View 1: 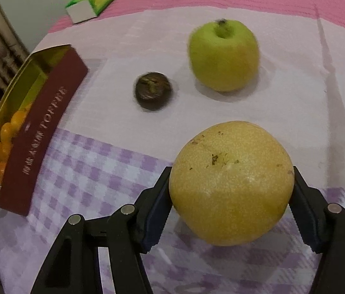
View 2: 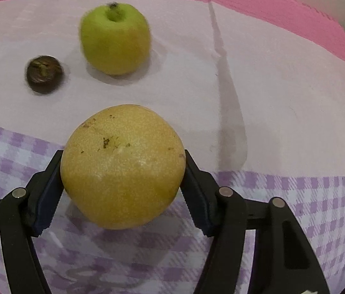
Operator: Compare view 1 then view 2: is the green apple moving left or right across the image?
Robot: Left.
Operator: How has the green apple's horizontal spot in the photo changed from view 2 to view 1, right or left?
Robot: Right.
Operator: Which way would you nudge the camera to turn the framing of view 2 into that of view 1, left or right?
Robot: Left.
